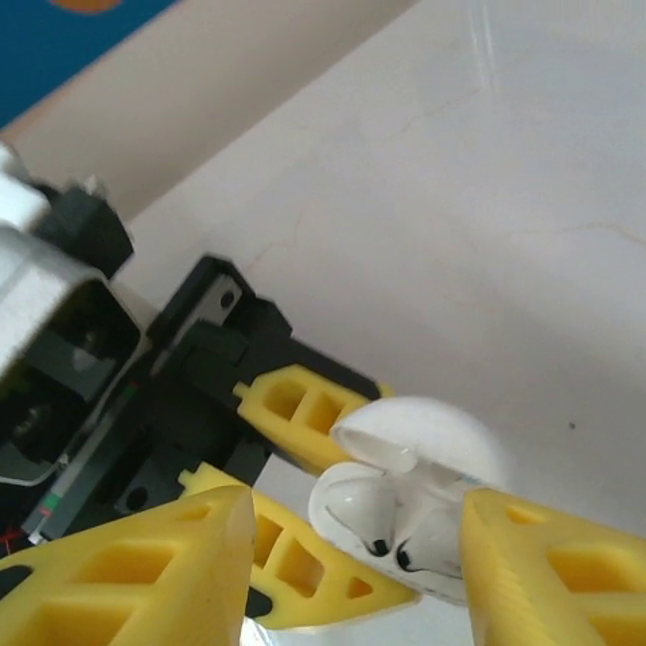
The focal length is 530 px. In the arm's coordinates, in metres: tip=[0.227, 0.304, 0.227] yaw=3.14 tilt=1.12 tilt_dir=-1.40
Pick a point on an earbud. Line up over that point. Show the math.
Earbud: at (362, 504)
Going straight down, the gripper lands at: (400, 549)
Offset right in the image ≈ -0.008 m
Offset up in the image ≈ 0.010 m
Image right, in the arm's axes = (cos(yaw), sin(yaw)) = (cos(3.14), sin(3.14)) = (-1.000, 0.002)
Image up, in the arm's axes = (-sin(yaw), cos(yaw)) = (-0.002, -1.000)
Move = offset right * image right + offset up * image up = -0.008 * (-1.000, 0.002) + 0.010 * (-0.002, -1.000) = (0.008, -0.010) m
Target = tip + move = (0.227, 0.304) + (0.008, -0.010) = (0.235, 0.294) m
Length of the move = sqrt(0.008^2 + (-0.010)^2) = 0.013 m
Lined up before moving (within 0.02 m)? 0.013 < 0.02, so yes
